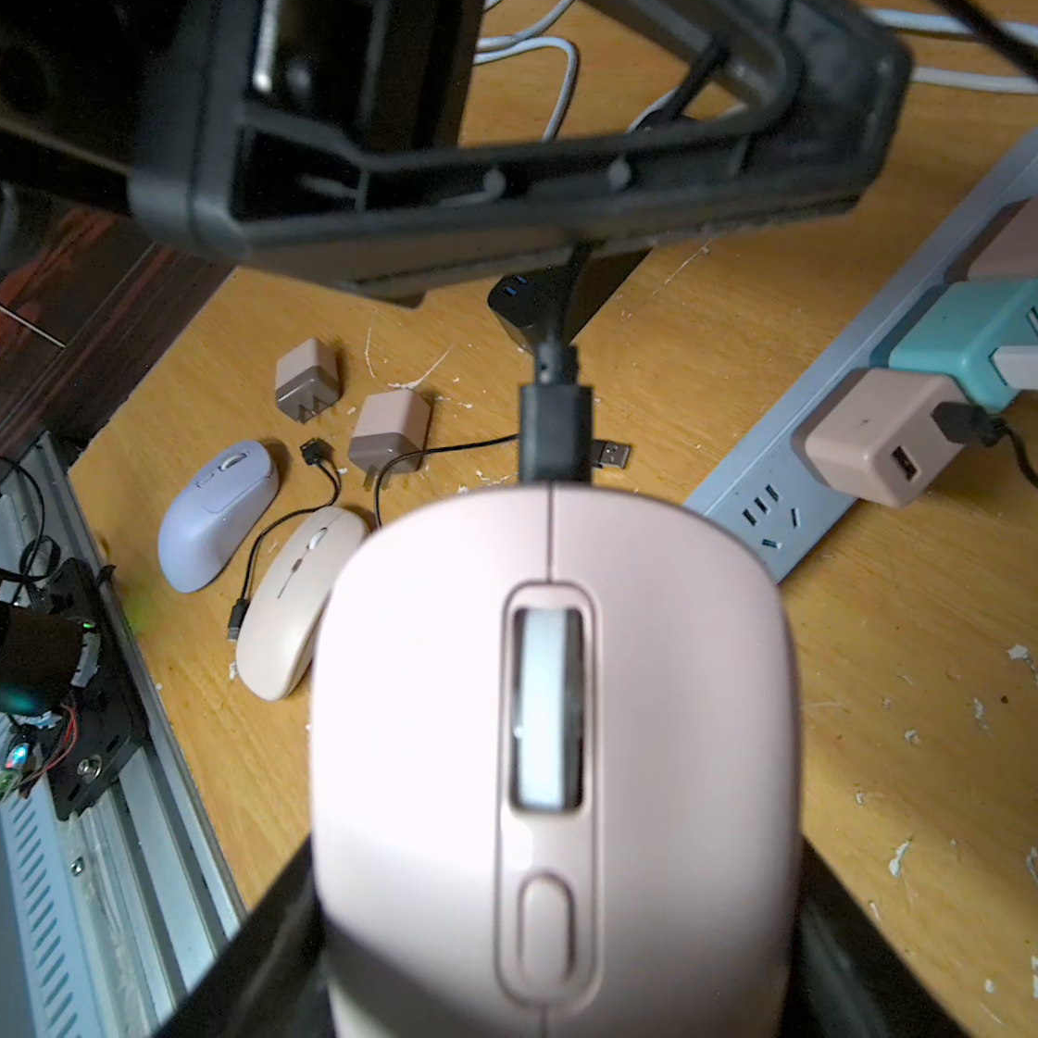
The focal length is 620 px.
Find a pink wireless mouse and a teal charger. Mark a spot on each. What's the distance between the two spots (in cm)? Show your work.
Pink wireless mouse: pixel (553, 688), depth: about 6.6 cm
Teal charger: pixel (979, 318), depth: about 20.8 cm
Offset in the image plane: about 16.4 cm
Depth offset = 20.8 - 6.6 = 14.2 cm
Total distance = sqrt(offset in the image plane^2 + depth offset^2) = sqrt(16.4^2 + 14.2^2) = 21.7 cm
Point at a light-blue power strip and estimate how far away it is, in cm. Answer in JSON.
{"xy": [763, 495], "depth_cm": 24.7}
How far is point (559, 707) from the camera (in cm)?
6.6
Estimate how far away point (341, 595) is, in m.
0.074
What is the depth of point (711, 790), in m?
0.065
